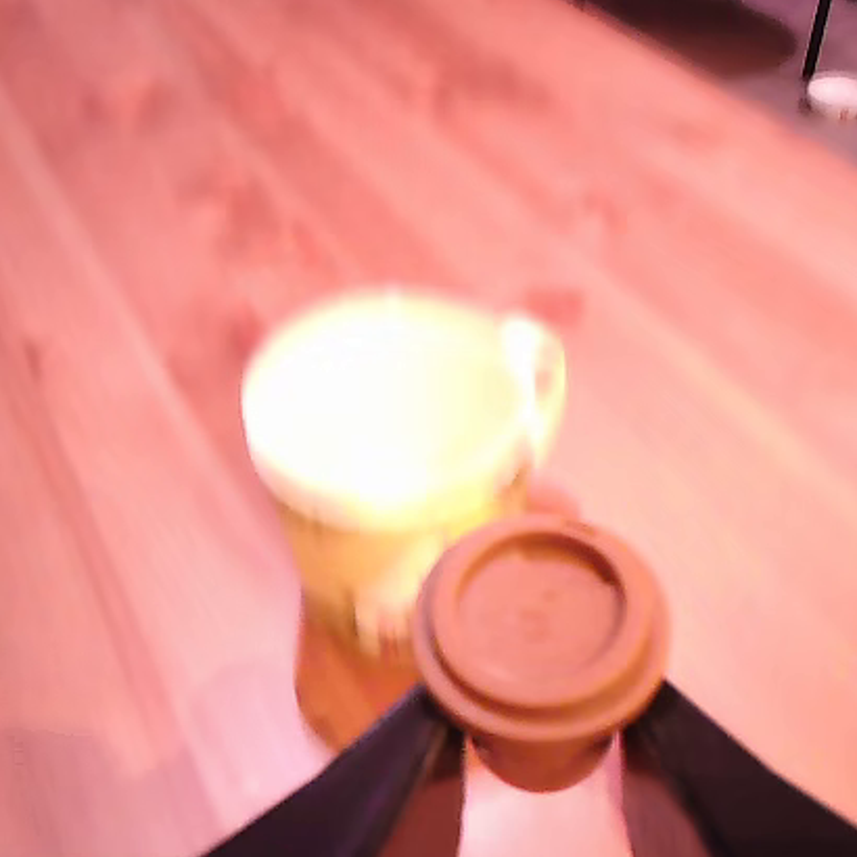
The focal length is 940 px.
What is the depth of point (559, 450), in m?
0.354
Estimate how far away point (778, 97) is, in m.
2.128
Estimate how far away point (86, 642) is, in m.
0.298
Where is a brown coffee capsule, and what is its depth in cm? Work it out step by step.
Pixel: (542, 626)
Edges: (450, 548), (626, 724)
Size in the image = sqrt((626 - 450)**2 + (724 - 548)**2) = 249 px
Physical size ~ 2.6 cm
Depth = focal length * physical size / size in the image = 940 * 2.6 / 249 = 9.8 cm
